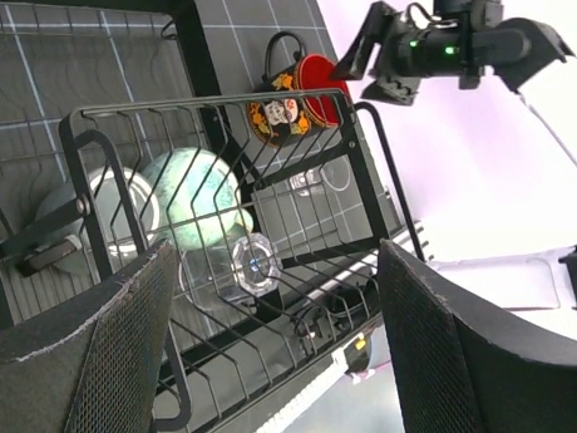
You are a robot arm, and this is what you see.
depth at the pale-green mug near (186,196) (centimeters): 47.5
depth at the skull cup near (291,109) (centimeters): 65.6
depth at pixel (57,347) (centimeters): 7.1
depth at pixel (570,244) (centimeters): 82.0
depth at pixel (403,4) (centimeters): 86.5
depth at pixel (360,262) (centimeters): 80.4
